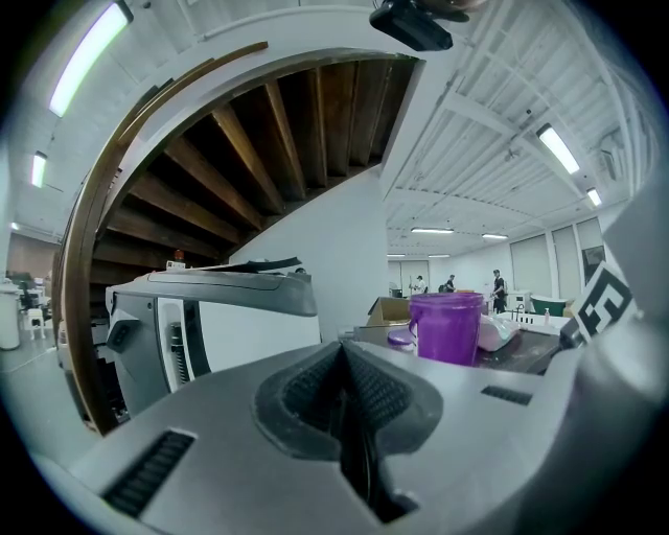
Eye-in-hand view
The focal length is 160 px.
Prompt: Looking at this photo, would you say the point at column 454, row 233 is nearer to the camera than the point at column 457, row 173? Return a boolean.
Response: false

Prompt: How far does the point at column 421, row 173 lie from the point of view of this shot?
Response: 1.95 m

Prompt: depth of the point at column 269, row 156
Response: 0.92 m

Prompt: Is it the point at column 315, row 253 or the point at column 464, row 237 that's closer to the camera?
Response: the point at column 315, row 253

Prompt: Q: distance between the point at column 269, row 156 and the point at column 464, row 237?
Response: 4.79 m

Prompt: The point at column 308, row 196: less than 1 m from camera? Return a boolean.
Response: false

